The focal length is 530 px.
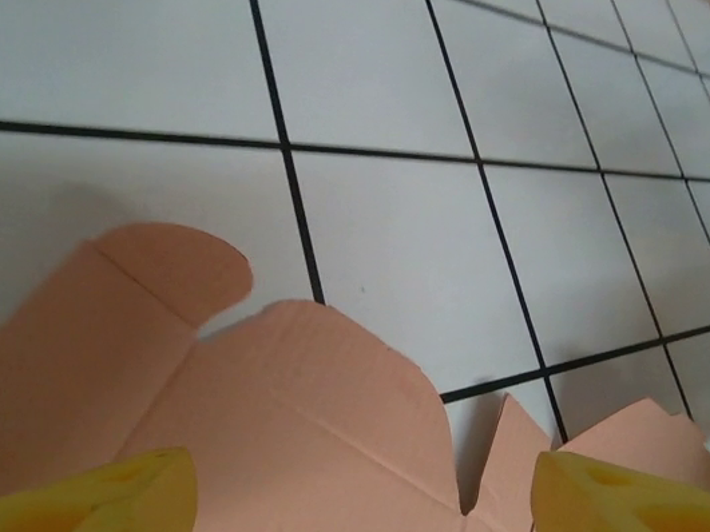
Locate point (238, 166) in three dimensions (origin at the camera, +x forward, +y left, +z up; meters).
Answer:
(0.181, 0.039, 0.034)

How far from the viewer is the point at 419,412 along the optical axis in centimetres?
18.4

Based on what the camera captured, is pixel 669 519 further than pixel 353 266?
No

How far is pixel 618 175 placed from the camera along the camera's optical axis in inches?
12.33

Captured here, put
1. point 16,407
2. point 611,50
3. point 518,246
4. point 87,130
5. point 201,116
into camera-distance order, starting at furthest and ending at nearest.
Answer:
point 611,50 → point 518,246 → point 201,116 → point 87,130 → point 16,407

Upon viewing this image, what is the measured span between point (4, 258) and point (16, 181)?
23 mm

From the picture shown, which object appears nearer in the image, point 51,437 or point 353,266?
point 51,437

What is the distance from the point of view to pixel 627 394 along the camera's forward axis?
24.7 centimetres

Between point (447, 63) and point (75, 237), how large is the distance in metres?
0.193

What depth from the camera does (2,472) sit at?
0.118m

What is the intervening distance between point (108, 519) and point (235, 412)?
0.282 feet

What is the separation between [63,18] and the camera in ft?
0.546

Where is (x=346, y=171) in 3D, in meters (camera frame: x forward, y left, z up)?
(0.205, 0.003, 0.036)

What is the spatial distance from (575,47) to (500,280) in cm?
19.8

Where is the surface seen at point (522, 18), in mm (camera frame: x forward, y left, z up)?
(318, -100, 148)

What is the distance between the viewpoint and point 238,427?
150mm

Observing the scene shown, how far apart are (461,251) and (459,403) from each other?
2.50 inches

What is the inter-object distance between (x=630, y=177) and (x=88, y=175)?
0.297 meters

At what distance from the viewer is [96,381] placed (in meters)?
0.136

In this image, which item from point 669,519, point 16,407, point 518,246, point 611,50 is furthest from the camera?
point 611,50

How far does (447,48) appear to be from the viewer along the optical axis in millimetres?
266

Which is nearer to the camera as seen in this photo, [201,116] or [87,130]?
[87,130]

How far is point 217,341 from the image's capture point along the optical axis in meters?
0.156
